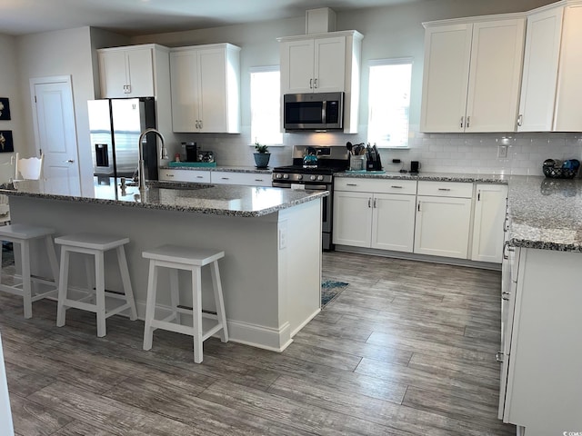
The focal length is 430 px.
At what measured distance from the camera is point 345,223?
15.7 feet

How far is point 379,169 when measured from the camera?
193 inches

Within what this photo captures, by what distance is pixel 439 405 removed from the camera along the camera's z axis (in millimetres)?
2090

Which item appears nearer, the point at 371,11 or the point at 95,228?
the point at 95,228

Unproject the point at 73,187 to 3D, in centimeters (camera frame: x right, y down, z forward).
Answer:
(-159, -22, 316)

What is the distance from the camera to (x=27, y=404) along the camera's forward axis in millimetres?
2084

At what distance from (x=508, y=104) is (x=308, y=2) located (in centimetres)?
229

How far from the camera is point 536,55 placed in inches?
154

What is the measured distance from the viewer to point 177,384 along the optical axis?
226 cm

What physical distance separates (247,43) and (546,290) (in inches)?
194

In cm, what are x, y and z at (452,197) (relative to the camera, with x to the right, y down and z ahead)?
(158, -20, 425)

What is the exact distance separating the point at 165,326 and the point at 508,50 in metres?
3.85

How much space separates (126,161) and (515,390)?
5.09 meters

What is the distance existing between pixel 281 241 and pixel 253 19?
3.83 metres

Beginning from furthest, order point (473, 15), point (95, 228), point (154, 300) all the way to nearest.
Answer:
point (473, 15) → point (95, 228) → point (154, 300)

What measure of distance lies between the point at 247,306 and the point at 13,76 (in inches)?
239

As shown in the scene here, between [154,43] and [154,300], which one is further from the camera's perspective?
[154,43]

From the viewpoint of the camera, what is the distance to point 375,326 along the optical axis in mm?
2969

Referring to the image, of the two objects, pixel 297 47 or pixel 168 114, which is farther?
pixel 168 114

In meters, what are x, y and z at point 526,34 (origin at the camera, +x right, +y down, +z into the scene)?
(2.15, -1.68, 3.98)

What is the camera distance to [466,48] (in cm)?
420

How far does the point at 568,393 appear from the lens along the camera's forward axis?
1683mm

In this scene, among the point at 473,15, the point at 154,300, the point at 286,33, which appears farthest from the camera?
the point at 286,33
